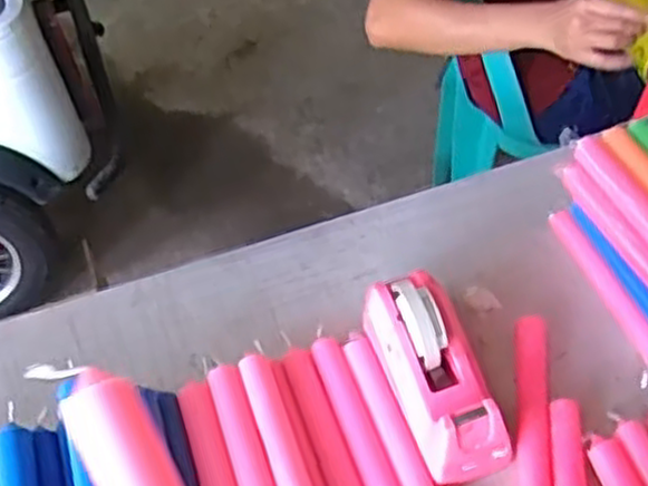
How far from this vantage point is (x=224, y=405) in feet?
2.380

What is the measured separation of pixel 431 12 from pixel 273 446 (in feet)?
2.214

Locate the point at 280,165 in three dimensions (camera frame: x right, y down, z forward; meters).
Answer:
(-0.099, -0.179, 1.938)

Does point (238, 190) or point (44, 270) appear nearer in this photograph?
point (44, 270)

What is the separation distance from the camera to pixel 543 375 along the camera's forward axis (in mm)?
744

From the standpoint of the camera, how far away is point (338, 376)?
759 millimetres

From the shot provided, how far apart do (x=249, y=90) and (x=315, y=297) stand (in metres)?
1.388

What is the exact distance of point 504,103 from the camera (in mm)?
1337

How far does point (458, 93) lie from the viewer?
1.449 metres

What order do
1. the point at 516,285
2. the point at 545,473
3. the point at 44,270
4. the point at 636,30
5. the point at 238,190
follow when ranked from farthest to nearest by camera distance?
1. the point at 238,190
2. the point at 44,270
3. the point at 636,30
4. the point at 516,285
5. the point at 545,473

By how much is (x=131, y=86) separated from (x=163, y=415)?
1.704 meters

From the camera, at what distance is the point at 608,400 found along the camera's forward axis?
2.381ft

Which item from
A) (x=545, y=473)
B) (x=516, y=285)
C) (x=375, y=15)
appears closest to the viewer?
(x=545, y=473)

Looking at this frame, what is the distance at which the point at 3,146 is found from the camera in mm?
1495

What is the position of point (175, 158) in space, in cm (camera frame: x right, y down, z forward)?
(-34.2, -19.4, 195.4)

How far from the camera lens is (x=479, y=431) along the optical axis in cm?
66.0

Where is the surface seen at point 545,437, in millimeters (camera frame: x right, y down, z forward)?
(194, 170, 695)

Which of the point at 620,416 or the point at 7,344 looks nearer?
the point at 620,416

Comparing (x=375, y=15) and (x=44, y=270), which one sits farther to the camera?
(x=44, y=270)

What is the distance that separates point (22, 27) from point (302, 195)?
71.4 centimetres

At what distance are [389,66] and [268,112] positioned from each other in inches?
14.72

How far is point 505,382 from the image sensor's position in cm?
77.3

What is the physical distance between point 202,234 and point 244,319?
3.562 feet
